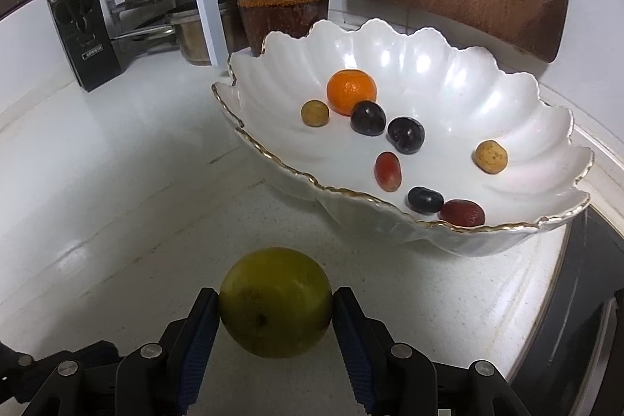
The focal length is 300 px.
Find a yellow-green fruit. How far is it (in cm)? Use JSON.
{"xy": [275, 292], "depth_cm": 10.7}
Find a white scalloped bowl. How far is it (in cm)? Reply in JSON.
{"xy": [464, 101], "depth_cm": 23.8}
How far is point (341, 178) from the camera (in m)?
0.196
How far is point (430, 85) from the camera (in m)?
0.257
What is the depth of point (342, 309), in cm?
10.3
